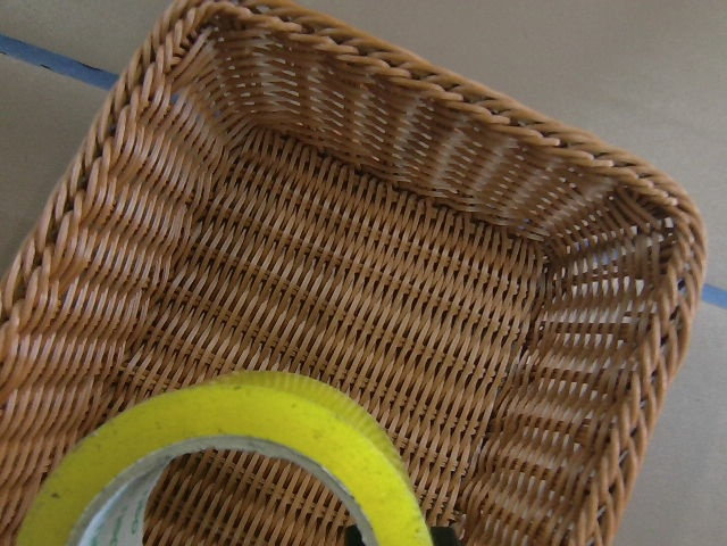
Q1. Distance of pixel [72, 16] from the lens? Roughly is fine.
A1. Its depth is about 27 cm.

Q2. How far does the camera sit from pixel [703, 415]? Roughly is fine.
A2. Looks like 28 cm.

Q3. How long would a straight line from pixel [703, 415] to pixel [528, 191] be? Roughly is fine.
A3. About 15 cm apart.

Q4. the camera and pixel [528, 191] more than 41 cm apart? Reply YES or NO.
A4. NO.

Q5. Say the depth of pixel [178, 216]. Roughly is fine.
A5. Roughly 25 cm.

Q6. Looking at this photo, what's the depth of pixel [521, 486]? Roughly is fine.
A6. About 22 cm.

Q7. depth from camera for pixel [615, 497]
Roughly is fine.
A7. It's roughly 20 cm from the lens.

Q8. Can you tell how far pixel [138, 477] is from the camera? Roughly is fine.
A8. That's 14 cm.

